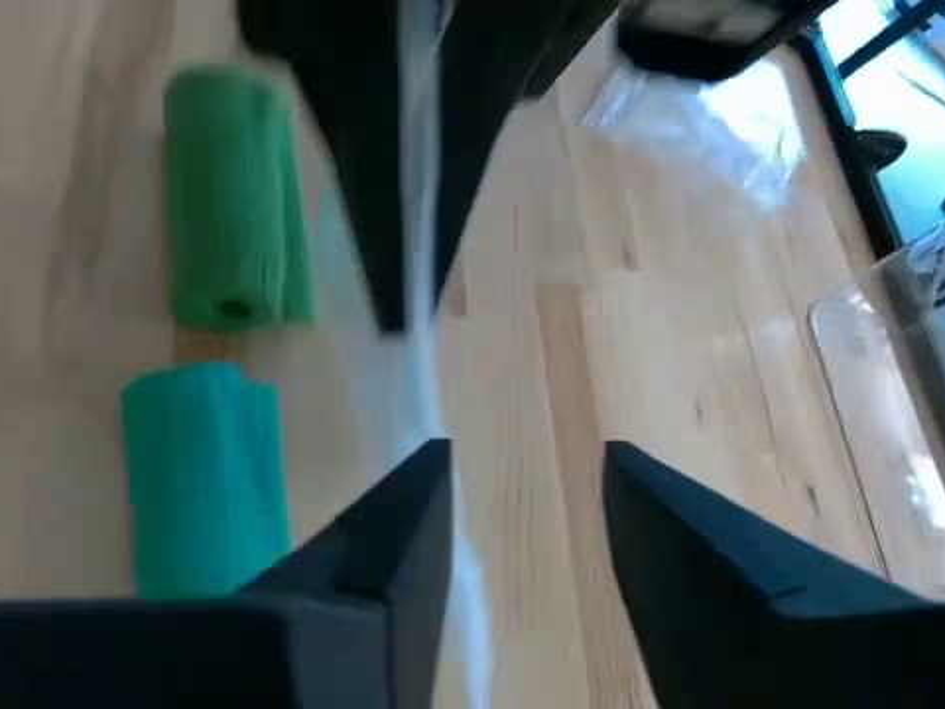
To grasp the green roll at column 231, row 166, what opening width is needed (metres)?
0.052 metres.
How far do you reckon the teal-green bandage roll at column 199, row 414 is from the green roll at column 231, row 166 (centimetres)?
9.9 centimetres.
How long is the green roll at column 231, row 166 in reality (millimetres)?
107 millimetres.
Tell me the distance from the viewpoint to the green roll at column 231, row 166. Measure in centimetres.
24.1 centimetres.
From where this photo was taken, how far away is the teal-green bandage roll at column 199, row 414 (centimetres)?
20.2 centimetres.
